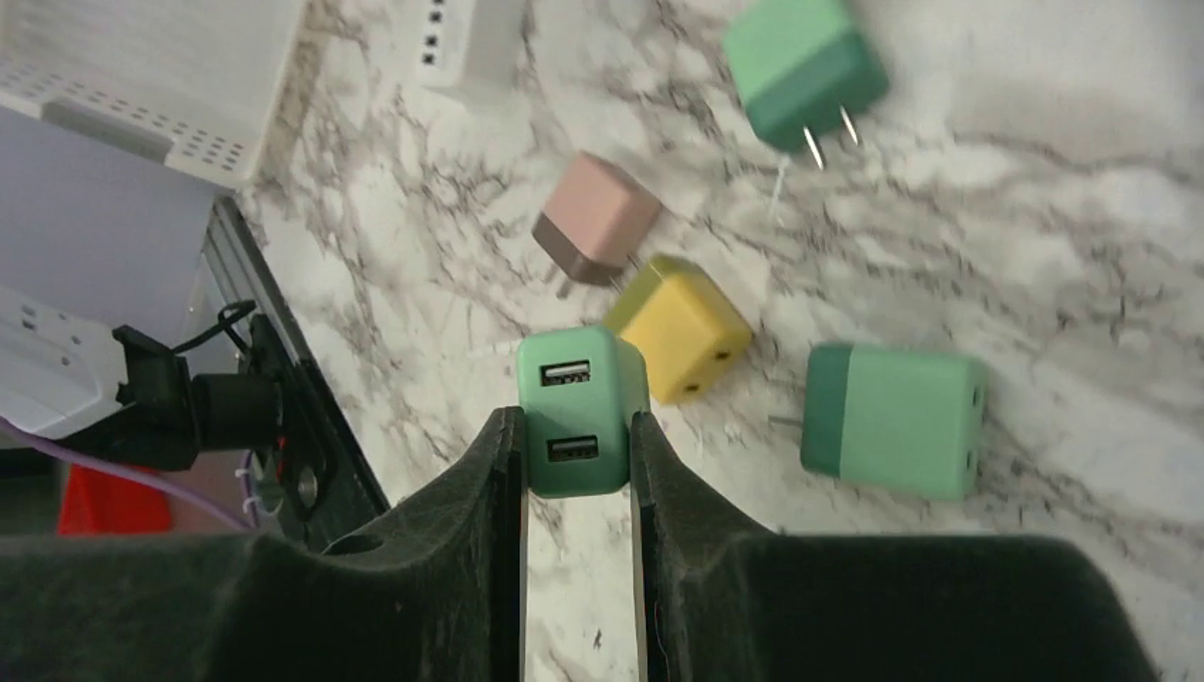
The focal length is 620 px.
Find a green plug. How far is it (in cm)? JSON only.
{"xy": [582, 375], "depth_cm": 14.1}
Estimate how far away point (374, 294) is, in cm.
42.9
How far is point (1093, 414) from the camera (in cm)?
16.4
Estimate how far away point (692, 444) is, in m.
0.250
